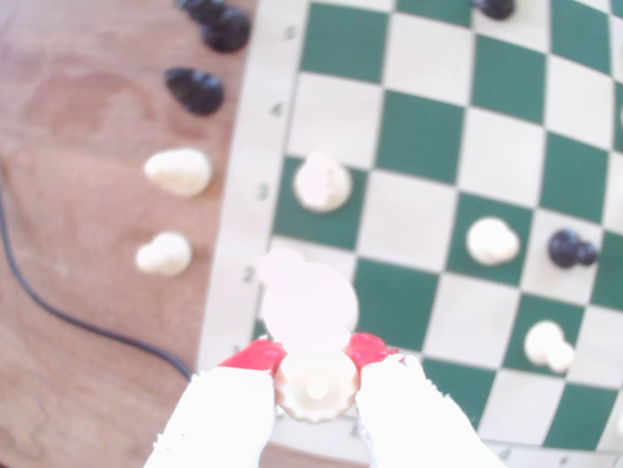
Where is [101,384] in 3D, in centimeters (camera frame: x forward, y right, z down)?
(24.0, -10.5, 7.5)

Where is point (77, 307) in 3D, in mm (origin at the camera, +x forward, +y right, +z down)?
(238, -114, 35)

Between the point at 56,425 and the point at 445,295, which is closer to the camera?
the point at 445,295

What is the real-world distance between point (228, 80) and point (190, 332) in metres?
0.114

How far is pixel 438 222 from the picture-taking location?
0.723 feet

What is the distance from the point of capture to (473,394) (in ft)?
0.729

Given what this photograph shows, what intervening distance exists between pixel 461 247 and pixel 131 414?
0.175m

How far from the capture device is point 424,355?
0.733 ft

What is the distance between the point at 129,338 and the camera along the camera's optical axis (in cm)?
23.4

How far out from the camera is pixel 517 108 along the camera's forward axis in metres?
0.215

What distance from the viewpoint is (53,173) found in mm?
235

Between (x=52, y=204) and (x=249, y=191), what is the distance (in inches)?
4.00

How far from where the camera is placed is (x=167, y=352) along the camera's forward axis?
0.235m

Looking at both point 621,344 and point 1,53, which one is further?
point 1,53

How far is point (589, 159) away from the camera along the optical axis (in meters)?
0.213

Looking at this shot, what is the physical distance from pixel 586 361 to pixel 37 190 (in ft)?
0.928

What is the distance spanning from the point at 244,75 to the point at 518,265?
146 mm

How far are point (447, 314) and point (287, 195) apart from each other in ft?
0.281

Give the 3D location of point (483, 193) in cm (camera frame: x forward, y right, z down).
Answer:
(21.8, 7.4, -1.8)

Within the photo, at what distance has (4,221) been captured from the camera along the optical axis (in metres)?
0.227
